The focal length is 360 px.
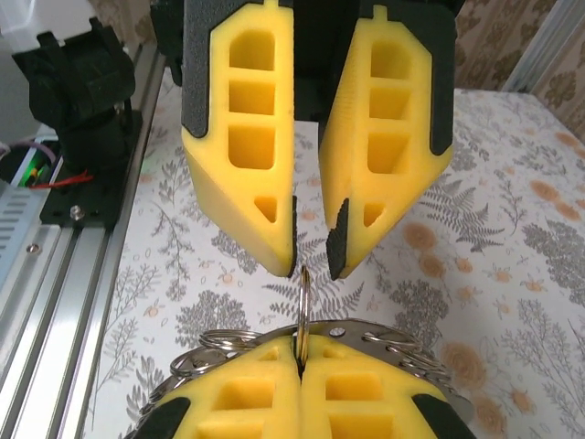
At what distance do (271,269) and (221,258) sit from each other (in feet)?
0.911

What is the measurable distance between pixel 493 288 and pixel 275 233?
1.232 feet

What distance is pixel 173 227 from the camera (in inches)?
14.74

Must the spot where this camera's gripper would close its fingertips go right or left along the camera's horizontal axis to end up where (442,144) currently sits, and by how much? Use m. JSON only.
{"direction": "right", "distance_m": 0.036}

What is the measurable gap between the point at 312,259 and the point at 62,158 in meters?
0.318

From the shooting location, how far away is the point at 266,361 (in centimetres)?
7.7

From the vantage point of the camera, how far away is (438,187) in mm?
478

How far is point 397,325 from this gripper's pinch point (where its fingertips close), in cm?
26.8

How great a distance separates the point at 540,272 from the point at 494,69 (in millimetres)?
536

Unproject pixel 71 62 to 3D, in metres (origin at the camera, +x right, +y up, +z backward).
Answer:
(-0.192, 0.134, -0.302)

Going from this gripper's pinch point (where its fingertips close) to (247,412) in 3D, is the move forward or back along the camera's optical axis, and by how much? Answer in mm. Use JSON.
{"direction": "back", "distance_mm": 33}

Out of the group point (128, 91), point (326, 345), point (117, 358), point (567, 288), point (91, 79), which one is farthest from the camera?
point (567, 288)

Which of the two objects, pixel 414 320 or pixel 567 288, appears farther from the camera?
pixel 567 288

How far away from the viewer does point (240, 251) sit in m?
0.366

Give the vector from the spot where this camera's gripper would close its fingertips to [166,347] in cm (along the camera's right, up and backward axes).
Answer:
(-10.7, -7.1, -20.0)

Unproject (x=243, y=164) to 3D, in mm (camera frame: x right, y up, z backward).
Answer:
(-13, 14, -92)

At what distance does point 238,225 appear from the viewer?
0.284ft

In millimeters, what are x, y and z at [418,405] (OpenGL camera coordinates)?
(21, -32, -60)

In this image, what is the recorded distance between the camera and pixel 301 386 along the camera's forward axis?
67mm

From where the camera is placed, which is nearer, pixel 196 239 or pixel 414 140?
pixel 414 140

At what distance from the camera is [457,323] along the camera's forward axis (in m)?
0.346

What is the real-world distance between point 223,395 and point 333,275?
0.131 ft

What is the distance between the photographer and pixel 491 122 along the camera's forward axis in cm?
61.3

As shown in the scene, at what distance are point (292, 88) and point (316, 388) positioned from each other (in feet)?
0.218

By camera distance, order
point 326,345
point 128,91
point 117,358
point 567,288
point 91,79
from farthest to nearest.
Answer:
point 567,288 → point 128,91 → point 91,79 → point 117,358 → point 326,345

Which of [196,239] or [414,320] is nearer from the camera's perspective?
[414,320]

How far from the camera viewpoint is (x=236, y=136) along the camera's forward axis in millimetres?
85
